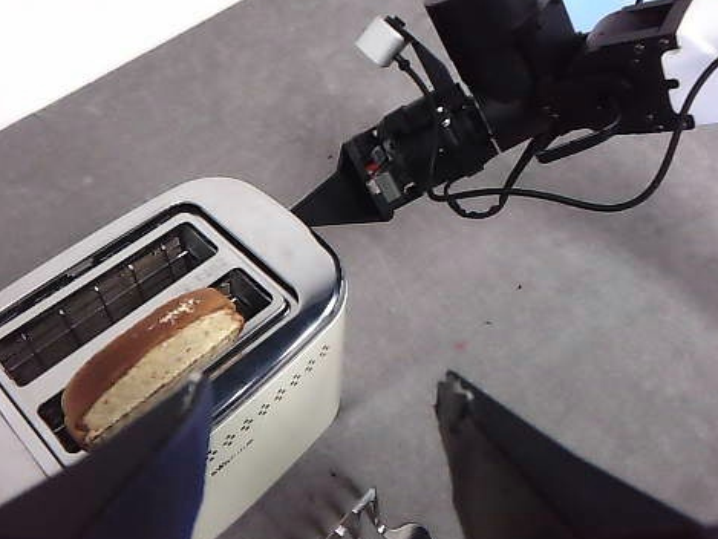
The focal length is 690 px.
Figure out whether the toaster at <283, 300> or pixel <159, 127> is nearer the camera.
The toaster at <283, 300> is nearer the lens.
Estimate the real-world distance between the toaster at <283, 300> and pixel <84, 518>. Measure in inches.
Approximately 13.4 inches.
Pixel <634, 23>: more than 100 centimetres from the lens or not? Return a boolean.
false
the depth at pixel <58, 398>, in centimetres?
It's 37.4 centimetres away.
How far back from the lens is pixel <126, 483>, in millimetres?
I'd say 89 millimetres.
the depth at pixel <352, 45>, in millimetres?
Its depth is about 869 millimetres.
